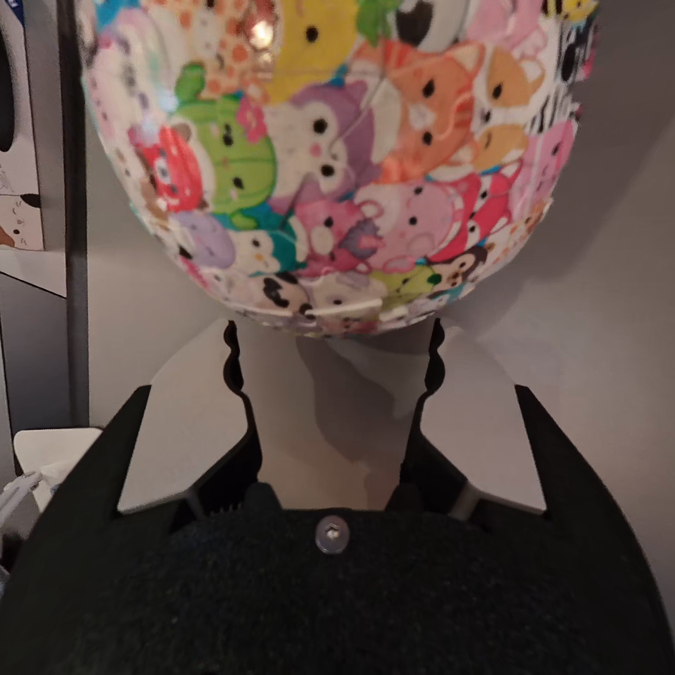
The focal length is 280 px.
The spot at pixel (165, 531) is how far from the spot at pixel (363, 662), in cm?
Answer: I get 3.9 centimetres.
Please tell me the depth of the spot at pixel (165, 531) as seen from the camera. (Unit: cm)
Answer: Depth: 5.3 centimetres.
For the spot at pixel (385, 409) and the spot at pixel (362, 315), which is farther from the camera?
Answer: Farther: the spot at pixel (385, 409)
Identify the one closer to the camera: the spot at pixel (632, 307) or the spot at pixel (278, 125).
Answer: It's the spot at pixel (278, 125).
